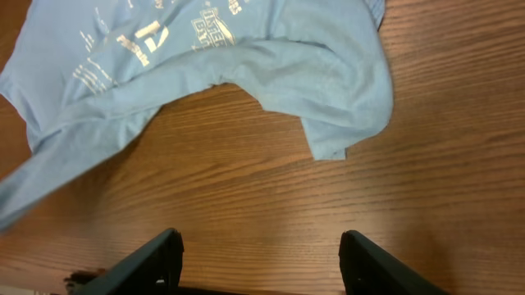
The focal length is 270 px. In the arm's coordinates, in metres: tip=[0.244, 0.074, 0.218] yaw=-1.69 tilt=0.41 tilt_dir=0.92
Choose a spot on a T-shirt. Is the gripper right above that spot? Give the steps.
T-shirt: pixel (113, 56)
Where the gripper would land: (329, 138)
Offset right in the picture ≈ -0.325 m
Offset up in the picture ≈ 0.095 m
Picture right, in the arm's axes = (cos(yaw), sin(yaw)) = (cos(-1.69), sin(-1.69)) = (-0.119, -0.993)
Picture up, in the arm's axes = (-sin(yaw), cos(yaw)) = (0.993, -0.119)
Move = offset right · picture right + offset up · picture up = -0.325 · (-0.119, -0.993) + 0.095 · (0.993, -0.119) = (0.133, 0.311) m
Target = tip + move = (0.244, 0.074) + (0.133, 0.311) = (0.377, 0.385) m
Distance to move = √(0.133² + 0.311²) = 0.338 m
Lined up (within 0.02 m)? 0.338 ≥ 0.02, so no
